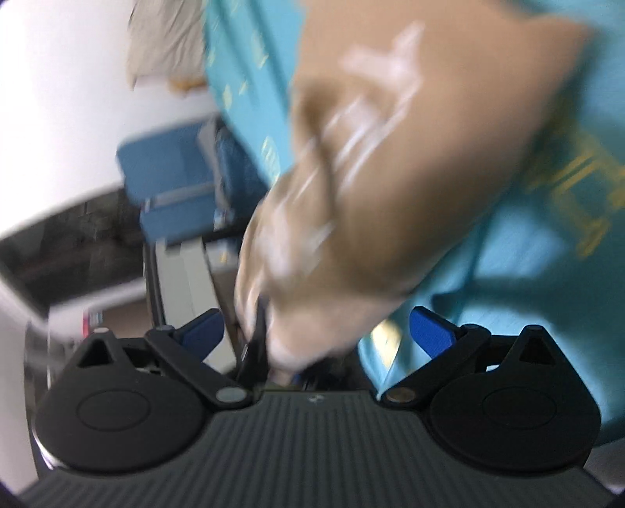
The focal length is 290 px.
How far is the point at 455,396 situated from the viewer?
5.2 centimetres

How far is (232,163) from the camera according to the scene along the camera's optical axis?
106.1cm

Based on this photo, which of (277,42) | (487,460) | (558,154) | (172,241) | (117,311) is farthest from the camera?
(117,311)

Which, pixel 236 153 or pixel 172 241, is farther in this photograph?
pixel 236 153

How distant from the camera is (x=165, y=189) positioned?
4.527ft

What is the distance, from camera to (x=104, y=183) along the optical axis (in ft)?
4.050

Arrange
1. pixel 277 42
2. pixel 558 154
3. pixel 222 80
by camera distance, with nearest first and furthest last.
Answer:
pixel 558 154
pixel 277 42
pixel 222 80

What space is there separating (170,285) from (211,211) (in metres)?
0.871

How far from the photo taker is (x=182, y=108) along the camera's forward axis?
1167 millimetres

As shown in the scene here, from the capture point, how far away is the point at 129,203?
1.469 metres

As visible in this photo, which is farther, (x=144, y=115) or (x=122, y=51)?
(x=144, y=115)

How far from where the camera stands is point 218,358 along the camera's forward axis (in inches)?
26.66

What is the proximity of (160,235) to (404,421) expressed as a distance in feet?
5.880

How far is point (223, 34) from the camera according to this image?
49.1 centimetres

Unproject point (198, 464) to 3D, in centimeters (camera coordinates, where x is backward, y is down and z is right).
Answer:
(-3.5, 3.7, -2.0)

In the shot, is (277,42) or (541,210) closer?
(541,210)

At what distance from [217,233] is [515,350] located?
0.955 metres

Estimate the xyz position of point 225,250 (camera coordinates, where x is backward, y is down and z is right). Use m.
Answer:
(-1.512, 0.037, -0.500)

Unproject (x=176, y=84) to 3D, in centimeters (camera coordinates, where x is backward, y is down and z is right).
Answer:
(-96.1, -65.5, -58.2)

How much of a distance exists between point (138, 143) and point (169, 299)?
0.897m

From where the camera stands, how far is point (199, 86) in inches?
39.43

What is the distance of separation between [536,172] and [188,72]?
1.151 metres

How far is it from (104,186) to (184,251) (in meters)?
0.884
